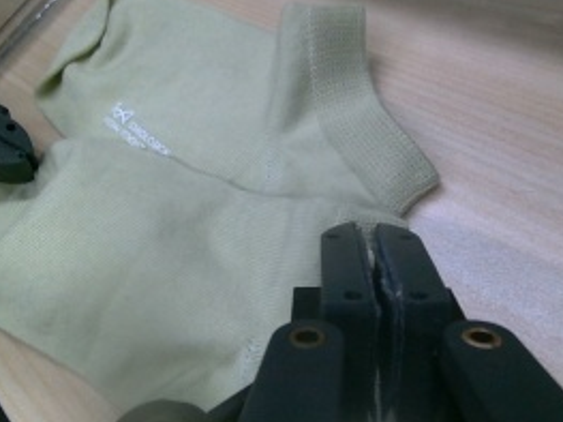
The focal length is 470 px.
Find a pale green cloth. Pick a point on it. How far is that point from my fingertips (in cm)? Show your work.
Where the fingertips would meet: pixel (361, 259), depth ≈ 11.2 cm
Pale green cloth: pixel (133, 260), depth ≈ 14.1 cm
Ahead = object depth - fingertip depth = 14.1 - 11.2 = 2.9 cm
Right of the fingertips ≈ -6.7 cm
Down from the fingertips ≈ 0.2 cm
Distance = sqrt(ahead^2 + right^2 + down^2) = sqrt(2.9^2 + (-6.7)^2 + 0.2^2) = 7.3 cm
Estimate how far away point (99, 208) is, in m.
0.153
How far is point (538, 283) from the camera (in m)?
0.106
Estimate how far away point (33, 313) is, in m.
0.147
